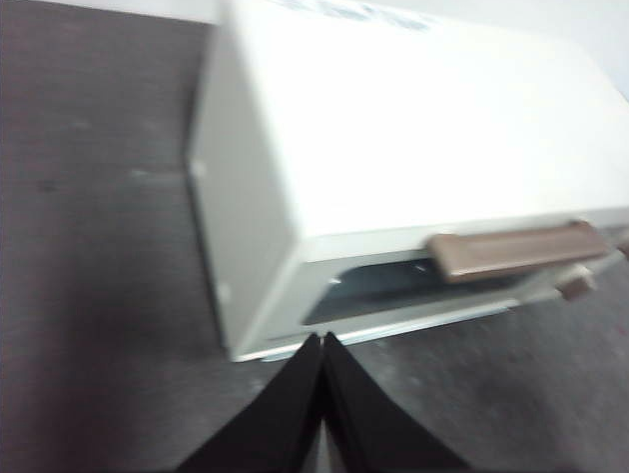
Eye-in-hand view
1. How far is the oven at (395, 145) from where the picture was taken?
The depth is 10.3 inches.
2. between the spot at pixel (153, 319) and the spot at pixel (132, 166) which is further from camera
The more distant is the spot at pixel (132, 166).
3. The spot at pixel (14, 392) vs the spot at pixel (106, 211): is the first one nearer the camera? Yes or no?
yes
